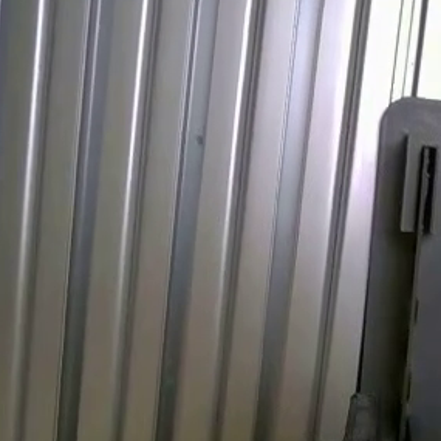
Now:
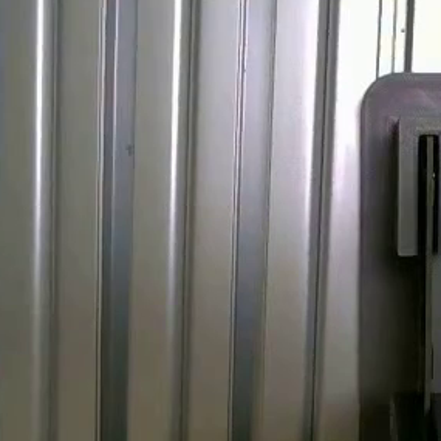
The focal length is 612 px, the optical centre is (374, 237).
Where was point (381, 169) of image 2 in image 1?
[390, 168]
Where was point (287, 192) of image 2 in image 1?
[317, 181]
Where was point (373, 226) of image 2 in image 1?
[381, 211]
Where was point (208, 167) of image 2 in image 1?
[259, 158]
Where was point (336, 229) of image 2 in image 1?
[354, 207]
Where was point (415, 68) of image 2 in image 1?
[421, 95]
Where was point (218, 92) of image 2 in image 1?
[271, 101]
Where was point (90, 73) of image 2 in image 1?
[175, 80]
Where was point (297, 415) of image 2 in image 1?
[313, 351]
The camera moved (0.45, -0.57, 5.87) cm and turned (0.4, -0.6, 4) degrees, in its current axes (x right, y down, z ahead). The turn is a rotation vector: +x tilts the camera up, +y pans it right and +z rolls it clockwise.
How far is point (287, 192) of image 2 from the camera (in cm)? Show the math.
In image 1: (317, 181)
Lens distortion: small
Corrected for the turn = (317, 181) rotated by (-0.4, 0.6, -4) degrees = (320, 189)
Disparity in x = 320 - 287 = 33 px
Pixels from centre = 320 - 374 = -54 px
Depth = (focal length * move right - pixels from centre * move ahead) / disparity = (612 * 0.45 - (-54) * 5.87) / 33 = (275.4 - (-316.98)) / 33 = 592.38 / 33 = 18.0 cm
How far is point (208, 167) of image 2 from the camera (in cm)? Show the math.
In image 1: (259, 158)
Lens distortion: small
Corrected for the turn = (259, 158) rotated by (-0.4, 0.6, -4) degrees = (261, 170)
Disparity in x = 261 - 208 = 53 px
Pixels from centre = 261 - 374 = -113 px
Depth = (focal length * move right - pixels from centre * move ahead) / disparity = (612 * 0.45 - (-113) * 5.87) / 53 = (275.4 - (-663.31)) / 53 = 938.71 / 53 = 17.7 cm
